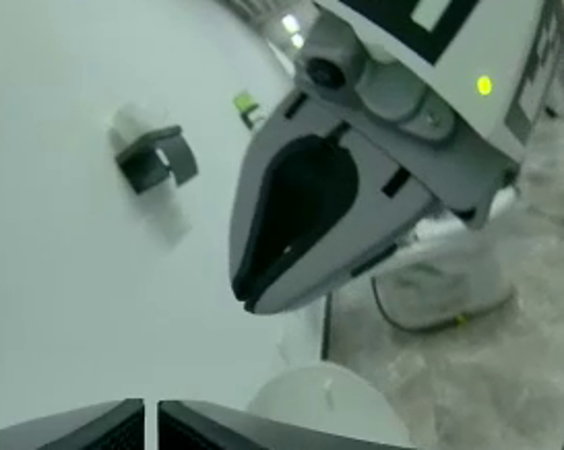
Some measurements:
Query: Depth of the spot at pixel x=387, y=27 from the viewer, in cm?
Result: 11.5
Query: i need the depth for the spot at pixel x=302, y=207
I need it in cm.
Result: 19.6
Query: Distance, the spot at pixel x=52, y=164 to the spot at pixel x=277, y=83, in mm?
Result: 3286
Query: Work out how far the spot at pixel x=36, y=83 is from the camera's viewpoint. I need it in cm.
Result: 45.0
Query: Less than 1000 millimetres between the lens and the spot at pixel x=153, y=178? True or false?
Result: true
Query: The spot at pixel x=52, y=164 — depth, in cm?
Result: 42.9
